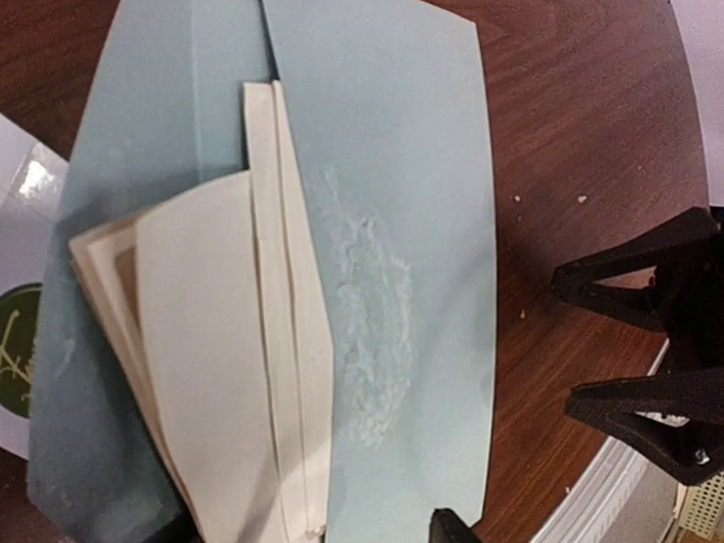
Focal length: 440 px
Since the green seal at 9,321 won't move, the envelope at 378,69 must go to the left in the image to meet it.
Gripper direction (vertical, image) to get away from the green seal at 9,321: down.
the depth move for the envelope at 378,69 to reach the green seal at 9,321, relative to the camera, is closer
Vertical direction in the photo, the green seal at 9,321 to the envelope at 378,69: up.
